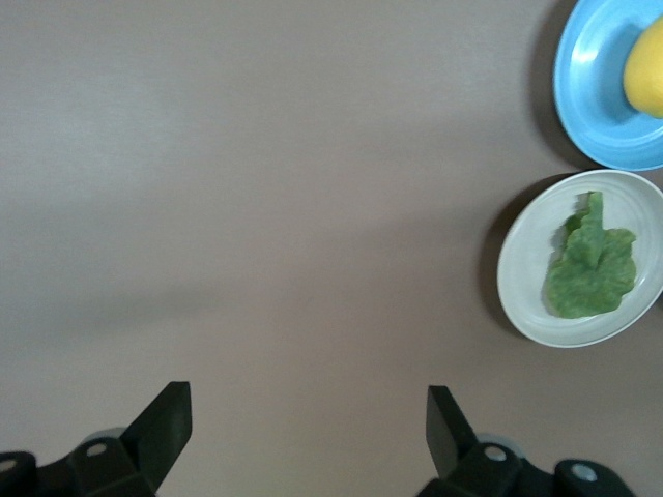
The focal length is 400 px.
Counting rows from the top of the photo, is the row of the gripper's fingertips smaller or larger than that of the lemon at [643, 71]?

The row number is larger for the gripper's fingertips.

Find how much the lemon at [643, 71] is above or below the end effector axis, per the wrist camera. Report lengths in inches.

Shift 8.1 inches up to line up.

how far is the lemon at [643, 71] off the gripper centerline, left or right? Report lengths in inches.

From here, 11.3 inches right.

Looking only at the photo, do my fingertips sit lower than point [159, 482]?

No.

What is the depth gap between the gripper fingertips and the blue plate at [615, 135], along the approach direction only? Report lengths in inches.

Estimated 10.0 inches.

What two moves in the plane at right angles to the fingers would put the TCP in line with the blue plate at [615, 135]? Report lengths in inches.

11.6 inches right and 6.3 inches up to line up with the blue plate at [615, 135].

